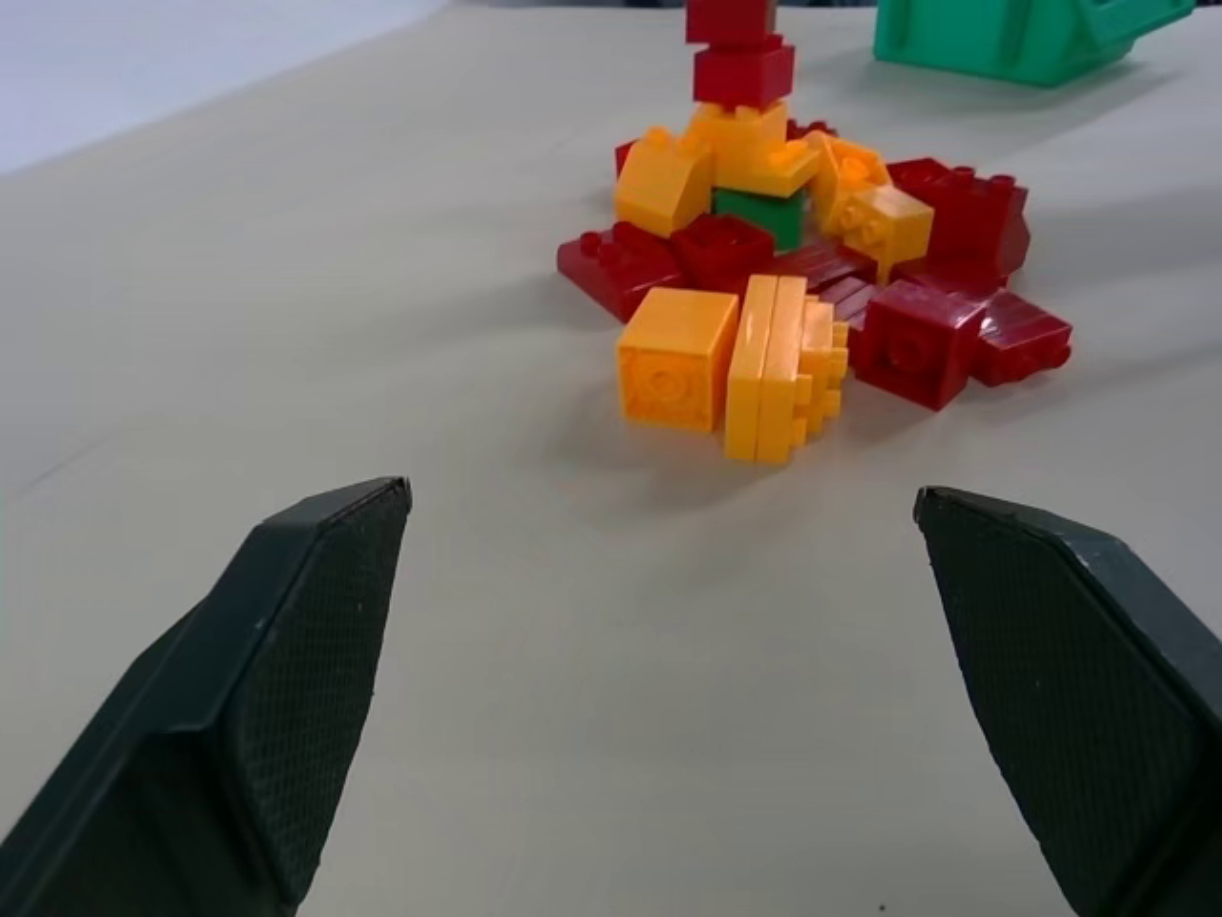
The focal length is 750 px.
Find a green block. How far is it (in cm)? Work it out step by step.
Position in the image: (1041, 42)
Edge pixels: (875, 42), (1133, 42)
Size in pixels = 1133 − 875 = 258 px
Physical size ≈ 15.9 cm
Depth = focal length × physical size / size in pixels = 750 × 15.9 / 258 = 46.2 cm
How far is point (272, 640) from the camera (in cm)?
6.3
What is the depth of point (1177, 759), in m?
0.06
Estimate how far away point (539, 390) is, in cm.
25.5
